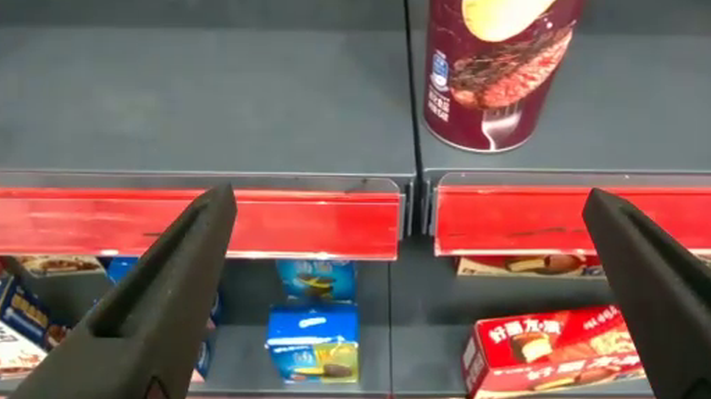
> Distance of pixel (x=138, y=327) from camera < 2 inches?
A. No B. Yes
A.
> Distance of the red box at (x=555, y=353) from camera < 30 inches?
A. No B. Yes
B.
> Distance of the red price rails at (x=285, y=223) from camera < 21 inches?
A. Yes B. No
A.
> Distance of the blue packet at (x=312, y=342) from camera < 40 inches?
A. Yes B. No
A.
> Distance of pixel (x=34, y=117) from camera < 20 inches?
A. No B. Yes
B.
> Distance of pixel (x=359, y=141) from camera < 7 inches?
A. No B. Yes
A.
